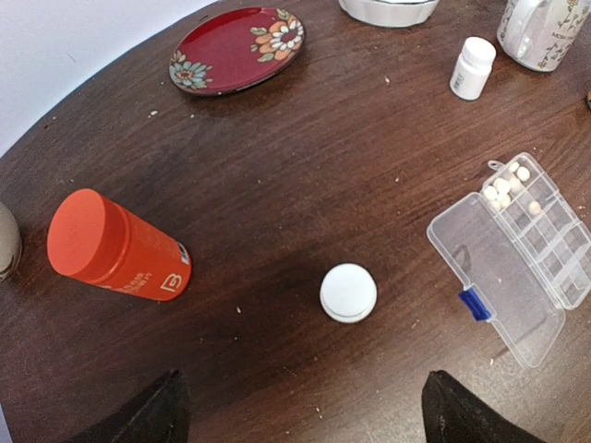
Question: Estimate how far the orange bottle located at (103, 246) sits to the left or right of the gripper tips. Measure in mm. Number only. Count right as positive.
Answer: -107

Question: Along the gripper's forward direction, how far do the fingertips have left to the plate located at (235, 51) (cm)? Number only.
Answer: 30.1

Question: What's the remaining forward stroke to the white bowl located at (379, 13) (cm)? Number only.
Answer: 29.2

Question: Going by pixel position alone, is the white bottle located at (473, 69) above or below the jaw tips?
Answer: Above.

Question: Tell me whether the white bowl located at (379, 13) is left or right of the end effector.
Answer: right

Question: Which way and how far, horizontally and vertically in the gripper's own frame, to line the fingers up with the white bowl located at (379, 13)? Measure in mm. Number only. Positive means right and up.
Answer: 79, 191

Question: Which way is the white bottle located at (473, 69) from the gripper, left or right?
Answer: right

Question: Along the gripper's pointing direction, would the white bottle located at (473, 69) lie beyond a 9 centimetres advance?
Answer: Yes.

